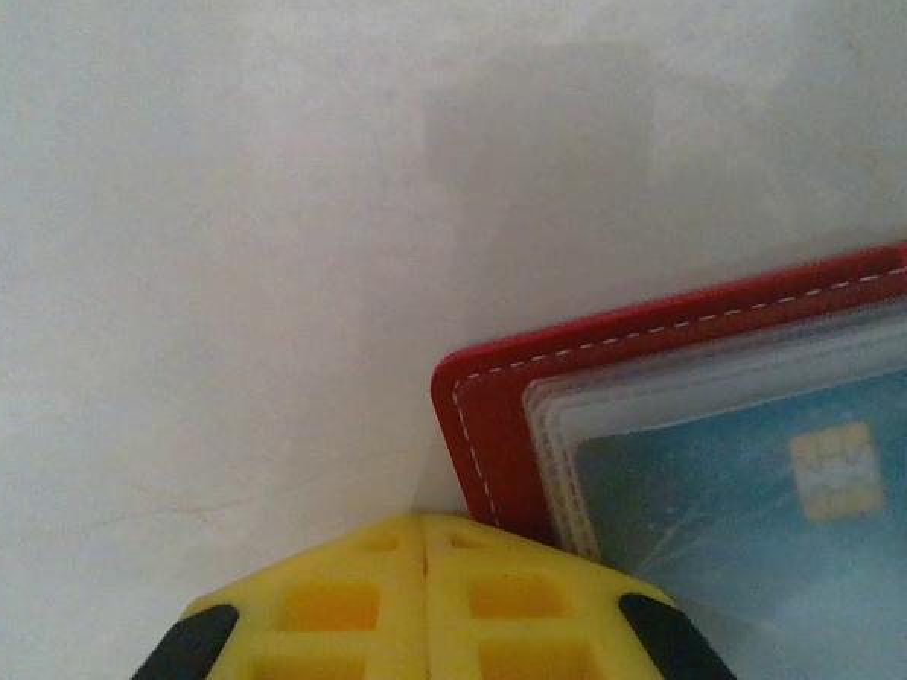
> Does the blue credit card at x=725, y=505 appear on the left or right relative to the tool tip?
Right
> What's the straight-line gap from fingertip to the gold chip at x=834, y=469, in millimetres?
About 55 mm
